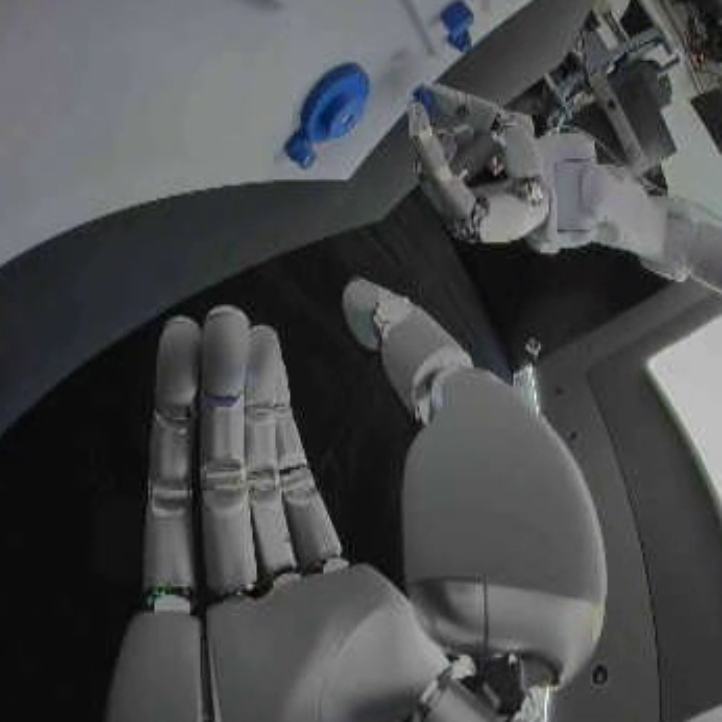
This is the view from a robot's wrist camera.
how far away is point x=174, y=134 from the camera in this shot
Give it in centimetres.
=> 11cm
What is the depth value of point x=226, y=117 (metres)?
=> 0.13m
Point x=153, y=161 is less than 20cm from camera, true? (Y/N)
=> Y
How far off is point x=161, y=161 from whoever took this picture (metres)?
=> 0.12m
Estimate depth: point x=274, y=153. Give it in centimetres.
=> 19cm
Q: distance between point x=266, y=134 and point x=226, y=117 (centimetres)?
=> 4cm
